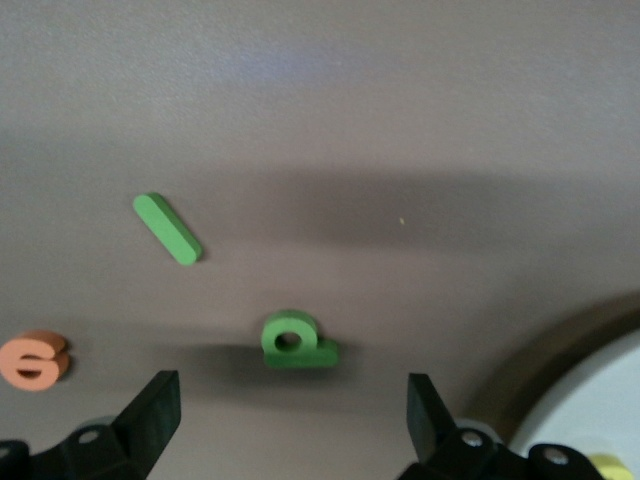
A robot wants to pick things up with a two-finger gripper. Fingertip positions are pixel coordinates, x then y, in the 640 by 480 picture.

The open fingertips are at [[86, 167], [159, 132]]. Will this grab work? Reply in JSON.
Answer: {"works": false, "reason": "misses"}

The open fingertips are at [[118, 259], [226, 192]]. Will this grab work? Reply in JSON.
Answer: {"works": true}

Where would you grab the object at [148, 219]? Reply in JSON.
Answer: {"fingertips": [[141, 248], [202, 204]]}

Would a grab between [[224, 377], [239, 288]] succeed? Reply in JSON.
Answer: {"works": false, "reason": "misses"}

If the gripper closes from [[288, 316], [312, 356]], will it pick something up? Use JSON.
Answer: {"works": false, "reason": "too_narrow"}

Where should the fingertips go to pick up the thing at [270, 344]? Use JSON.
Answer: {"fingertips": [[299, 288], [301, 378]]}

